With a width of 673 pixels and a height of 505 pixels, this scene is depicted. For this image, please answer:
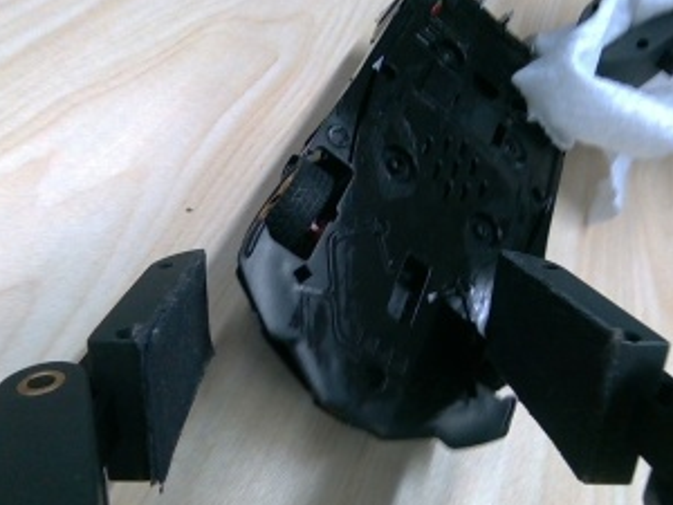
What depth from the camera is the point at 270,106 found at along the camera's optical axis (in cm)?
16.1

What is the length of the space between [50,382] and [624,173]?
20.4cm

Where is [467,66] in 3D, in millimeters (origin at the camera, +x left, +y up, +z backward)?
(-34, 49, -129)

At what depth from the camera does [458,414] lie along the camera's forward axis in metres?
0.09

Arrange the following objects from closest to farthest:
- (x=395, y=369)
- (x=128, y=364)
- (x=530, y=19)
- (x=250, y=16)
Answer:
(x=128, y=364) < (x=395, y=369) < (x=250, y=16) < (x=530, y=19)

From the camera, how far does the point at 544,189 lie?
12.4 cm

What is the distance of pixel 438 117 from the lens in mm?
115

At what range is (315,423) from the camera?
0.11m

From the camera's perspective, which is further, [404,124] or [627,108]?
[627,108]

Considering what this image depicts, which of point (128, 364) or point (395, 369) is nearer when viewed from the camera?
point (128, 364)

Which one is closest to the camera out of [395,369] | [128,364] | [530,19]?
[128,364]

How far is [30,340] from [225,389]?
44mm

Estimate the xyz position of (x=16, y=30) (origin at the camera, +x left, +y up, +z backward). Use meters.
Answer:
(0.099, 0.069, -0.144)

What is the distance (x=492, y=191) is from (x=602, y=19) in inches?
2.37

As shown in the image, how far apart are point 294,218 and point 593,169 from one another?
0.15 m

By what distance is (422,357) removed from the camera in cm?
9.4

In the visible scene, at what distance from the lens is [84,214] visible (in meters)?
0.12

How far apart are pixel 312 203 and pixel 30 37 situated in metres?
0.12

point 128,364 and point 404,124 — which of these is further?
point 404,124

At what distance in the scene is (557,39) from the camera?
132 mm

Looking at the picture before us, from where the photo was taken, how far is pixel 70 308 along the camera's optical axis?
108mm

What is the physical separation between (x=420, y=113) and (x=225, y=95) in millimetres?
73

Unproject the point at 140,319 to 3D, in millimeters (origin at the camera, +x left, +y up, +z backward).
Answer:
(27, -9, -66)
